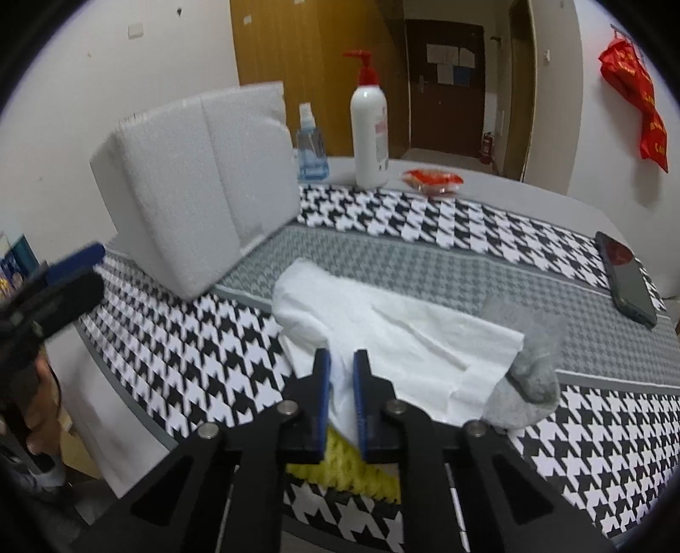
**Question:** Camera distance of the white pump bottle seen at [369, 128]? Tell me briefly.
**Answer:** Close to 28.1 centimeters.

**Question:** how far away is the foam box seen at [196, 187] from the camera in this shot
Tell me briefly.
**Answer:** It's 17.0 centimeters away.

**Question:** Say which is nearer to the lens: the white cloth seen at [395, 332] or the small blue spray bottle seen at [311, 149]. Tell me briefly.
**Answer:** The white cloth is nearer.

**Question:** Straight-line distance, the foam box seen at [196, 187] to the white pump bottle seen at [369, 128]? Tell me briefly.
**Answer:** 22.3 centimeters

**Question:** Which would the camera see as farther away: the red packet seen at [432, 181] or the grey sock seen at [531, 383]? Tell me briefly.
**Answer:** The red packet is the farther one.

